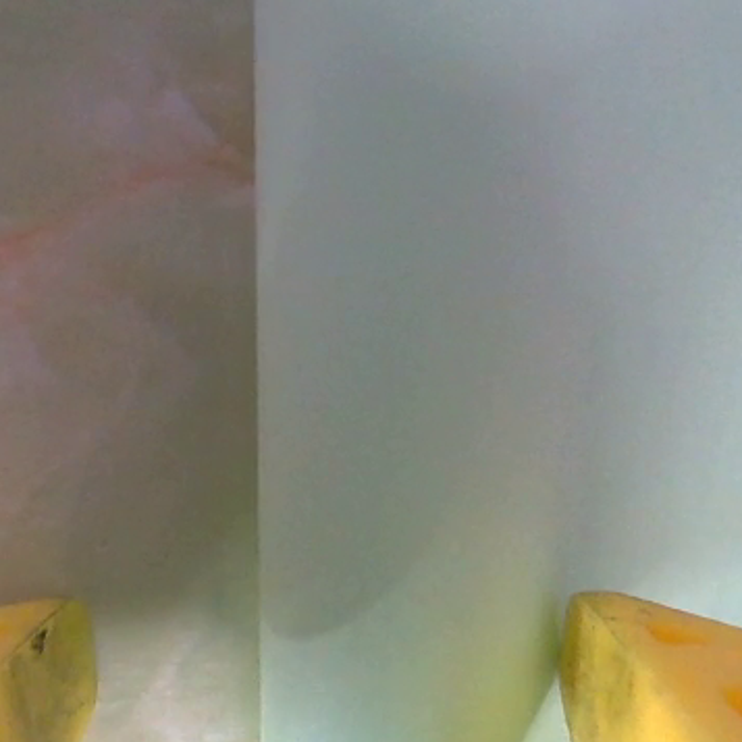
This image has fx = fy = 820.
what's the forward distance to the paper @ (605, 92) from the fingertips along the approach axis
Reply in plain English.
It's 0.022 meters.

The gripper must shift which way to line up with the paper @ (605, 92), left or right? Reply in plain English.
Right for the paper @ (605, 92).

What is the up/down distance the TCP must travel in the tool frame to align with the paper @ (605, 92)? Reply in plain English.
You need 0.051 meters up.

